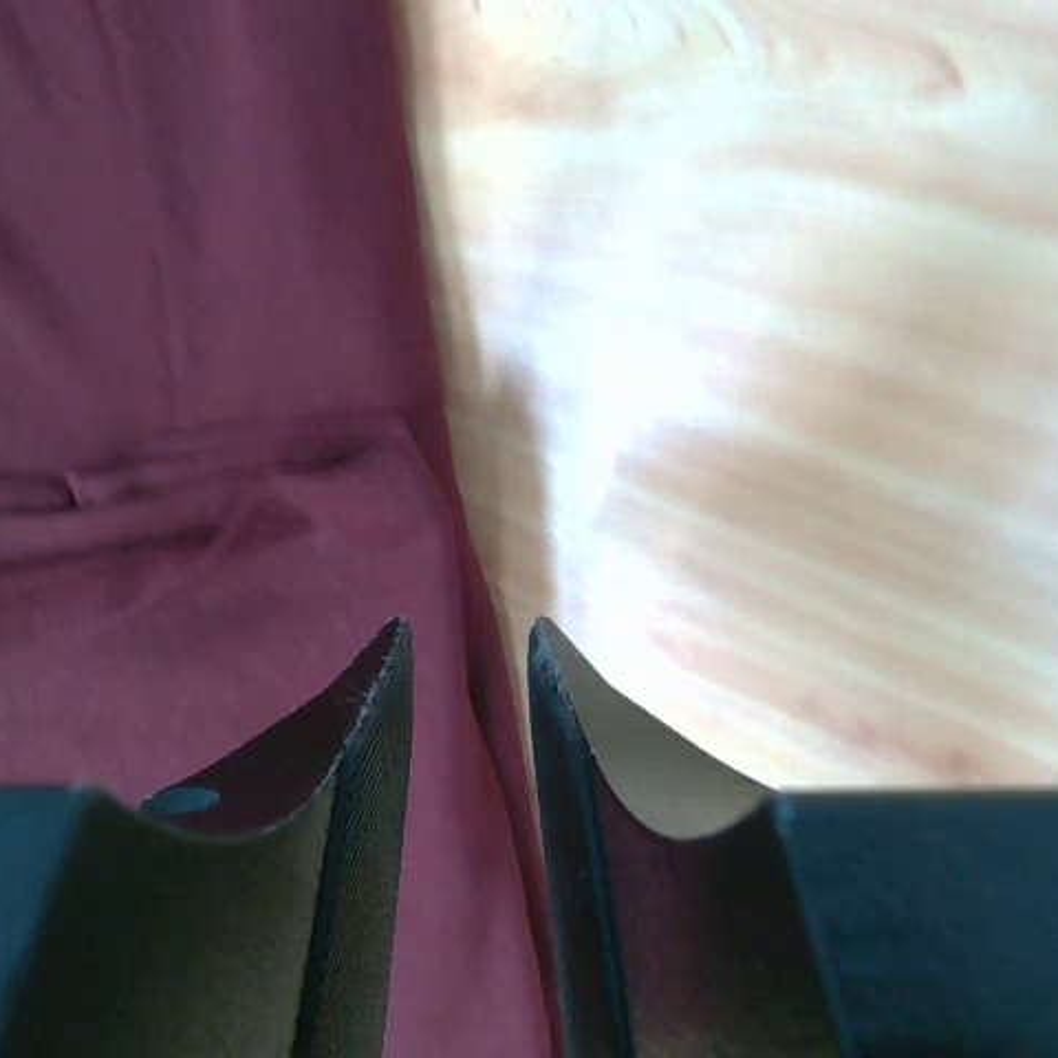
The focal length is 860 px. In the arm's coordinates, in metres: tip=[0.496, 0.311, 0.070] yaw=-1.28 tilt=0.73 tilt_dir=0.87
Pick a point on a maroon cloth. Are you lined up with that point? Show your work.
Maroon cloth: pixel (102, 241)
Where the gripper would land if lowered vertically: (565, 564)
Error right in the image ≈ -0.127 m
Error up in the image ≈ 0.071 m
Image right, in the arm's axes = (cos(yaw), sin(yaw)) = (cos(-1.28), sin(-1.28)) = (0.287, -0.958)
Image up, in the arm's axes = (-sin(yaw), cos(yaw)) = (0.958, 0.287)
Move = error right * image right + error up * image up = -0.127 * (0.287, -0.958) + 0.071 * (0.958, 0.287) = (0.032, 0.142) m
Target = tip + move = (0.496, 0.311) + (0.032, 0.142) = (0.528, 0.453) m
Length of the move = sqrt(0.032^2 + 0.142^2) = 0.146 m
Lined up (within 0.02 m)? 0.146 >= 0.02, so no
